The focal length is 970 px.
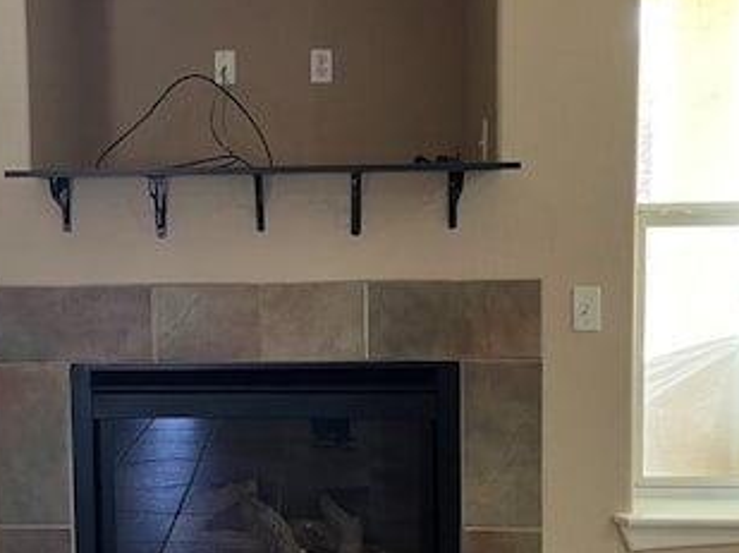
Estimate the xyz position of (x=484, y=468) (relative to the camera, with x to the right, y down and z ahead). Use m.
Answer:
(0.28, 0.48, 2.47)

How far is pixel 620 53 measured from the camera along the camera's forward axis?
95.8 inches

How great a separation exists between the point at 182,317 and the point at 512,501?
94cm

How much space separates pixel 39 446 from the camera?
7.83 ft

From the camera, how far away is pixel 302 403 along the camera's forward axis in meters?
2.45

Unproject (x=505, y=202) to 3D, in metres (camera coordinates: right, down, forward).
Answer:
(0.32, -0.18, 2.45)

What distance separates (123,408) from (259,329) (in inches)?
15.9

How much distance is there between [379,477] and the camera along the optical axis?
2.54 metres

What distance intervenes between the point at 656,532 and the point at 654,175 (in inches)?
34.4

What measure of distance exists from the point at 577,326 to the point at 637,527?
51 centimetres

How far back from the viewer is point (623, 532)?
2.48 metres

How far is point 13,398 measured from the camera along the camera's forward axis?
93.4 inches

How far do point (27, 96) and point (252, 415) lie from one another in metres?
0.97

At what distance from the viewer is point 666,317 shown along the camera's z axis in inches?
101

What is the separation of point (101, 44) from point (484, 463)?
156 centimetres

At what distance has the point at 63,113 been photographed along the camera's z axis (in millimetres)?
2540

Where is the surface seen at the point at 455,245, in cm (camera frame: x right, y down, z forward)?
(20, -8, 245)

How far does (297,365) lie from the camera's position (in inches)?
96.2

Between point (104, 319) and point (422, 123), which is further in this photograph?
point (422, 123)
